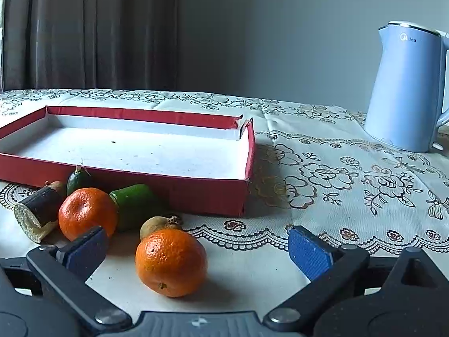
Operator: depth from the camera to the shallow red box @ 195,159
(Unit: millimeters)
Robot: 349 millimeters
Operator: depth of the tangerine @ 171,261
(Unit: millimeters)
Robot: 154 millimeters
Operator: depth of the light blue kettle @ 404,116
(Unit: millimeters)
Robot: 426 millimeters
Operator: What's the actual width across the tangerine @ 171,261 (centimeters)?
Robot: 4.2 centimeters
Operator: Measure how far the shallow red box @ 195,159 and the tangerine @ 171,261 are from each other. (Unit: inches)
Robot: 8.0 inches
